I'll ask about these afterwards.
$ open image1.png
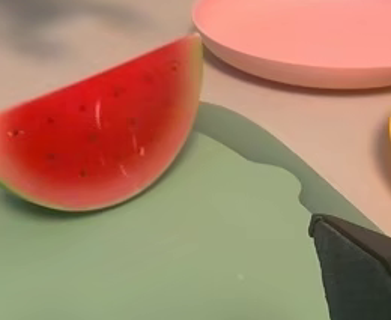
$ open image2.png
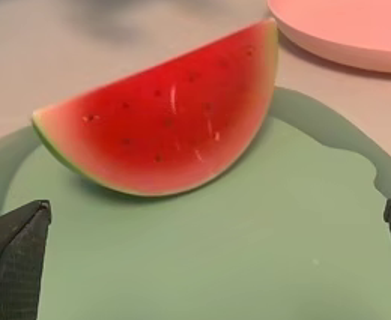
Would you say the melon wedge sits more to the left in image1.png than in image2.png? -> yes
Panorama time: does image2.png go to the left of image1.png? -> yes
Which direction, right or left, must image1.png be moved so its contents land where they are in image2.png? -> right
